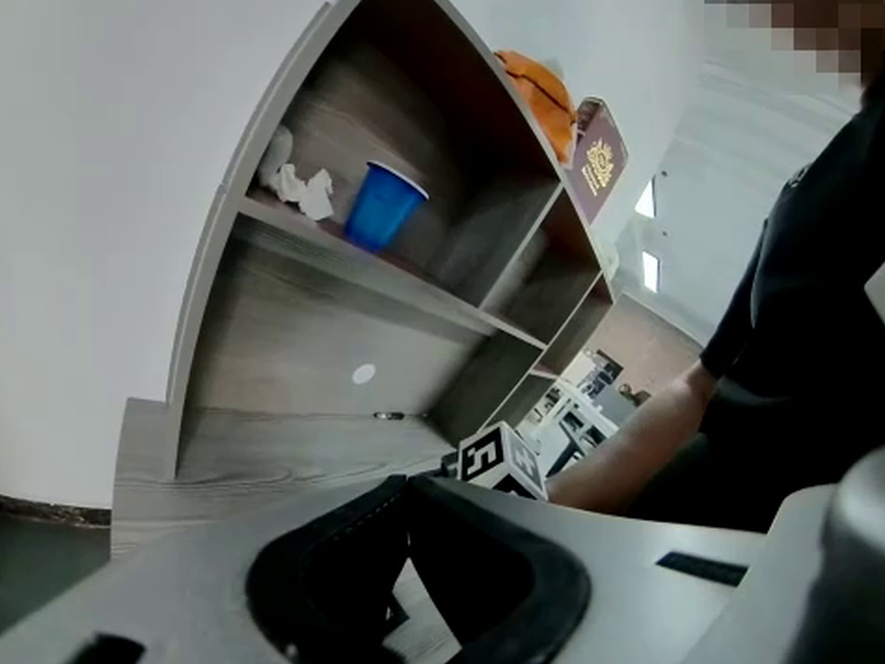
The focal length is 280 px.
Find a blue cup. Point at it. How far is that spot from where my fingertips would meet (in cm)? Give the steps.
Where the fingertips would meet: at (423, 466), depth ~ 11.0 cm
Blue cup: at (386, 207), depth ~ 26.3 cm
Ahead = object depth - fingertip depth = 26.3 - 11.0 = 15.3 cm
Right of the fingertips ~ -2.6 cm
Down from the fingertips ~ -18.1 cm
Total distance = sqrt(ahead**2 + right**2 + down**2) = sqrt(15.3**2 + (-2.6)**2 + (-18.1)**2) = 23.8 cm
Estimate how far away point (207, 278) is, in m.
0.180
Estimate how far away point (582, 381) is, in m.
2.679
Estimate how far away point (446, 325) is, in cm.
57.0
